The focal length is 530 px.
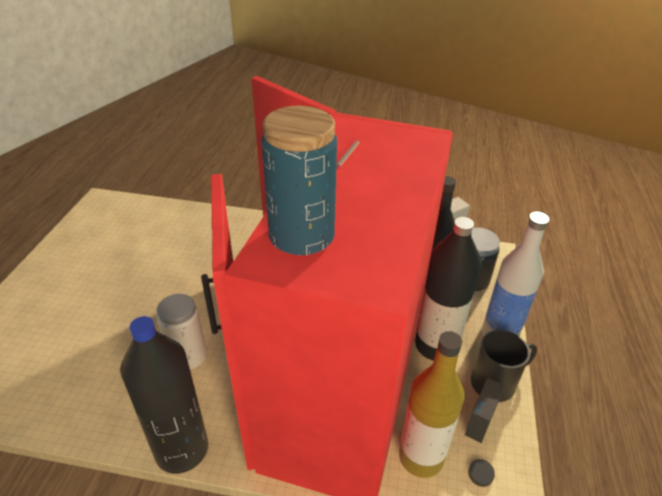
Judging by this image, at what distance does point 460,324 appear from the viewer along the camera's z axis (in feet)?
3.18

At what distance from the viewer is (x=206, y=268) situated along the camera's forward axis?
1221 millimetres

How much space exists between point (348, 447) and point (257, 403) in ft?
0.45

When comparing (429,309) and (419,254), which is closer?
(419,254)

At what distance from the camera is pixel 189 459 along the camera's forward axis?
2.779 ft

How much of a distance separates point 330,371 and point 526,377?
54.2 centimetres

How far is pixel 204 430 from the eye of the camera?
2.841 feet

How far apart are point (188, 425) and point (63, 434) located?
26.9 centimetres

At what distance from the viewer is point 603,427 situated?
1.79m

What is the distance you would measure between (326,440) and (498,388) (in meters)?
0.34

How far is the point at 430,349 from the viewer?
1.02 metres

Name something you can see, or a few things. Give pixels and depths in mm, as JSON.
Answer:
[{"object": "mug", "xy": [505, 355], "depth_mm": 994}, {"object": "jar", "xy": [300, 178], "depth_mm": 521}, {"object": "bottle", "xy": [448, 287], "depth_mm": 902}, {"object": "box", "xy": [484, 410], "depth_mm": 872}]

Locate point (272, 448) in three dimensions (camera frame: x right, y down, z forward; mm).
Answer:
(-86, 298, 792)

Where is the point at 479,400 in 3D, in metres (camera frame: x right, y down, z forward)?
(0.248, 0.256, 0.885)

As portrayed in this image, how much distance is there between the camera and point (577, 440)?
175.9 cm

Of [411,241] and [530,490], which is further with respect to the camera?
[530,490]

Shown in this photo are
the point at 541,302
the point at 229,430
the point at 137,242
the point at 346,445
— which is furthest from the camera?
the point at 541,302

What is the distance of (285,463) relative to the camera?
2.657ft
